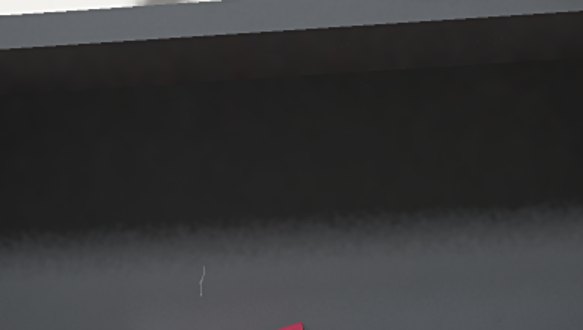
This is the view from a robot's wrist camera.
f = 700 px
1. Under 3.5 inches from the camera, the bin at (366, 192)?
No.
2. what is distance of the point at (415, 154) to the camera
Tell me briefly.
Approximately 6.8 inches.
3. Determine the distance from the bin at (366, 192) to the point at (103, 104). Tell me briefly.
approx 2.6 inches
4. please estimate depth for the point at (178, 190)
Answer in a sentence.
I'd say 6.7 inches.
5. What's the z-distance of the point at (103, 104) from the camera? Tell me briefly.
Maybe 6.7 inches.
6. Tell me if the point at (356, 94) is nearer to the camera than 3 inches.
No.
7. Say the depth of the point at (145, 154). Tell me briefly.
6.7 inches or so.
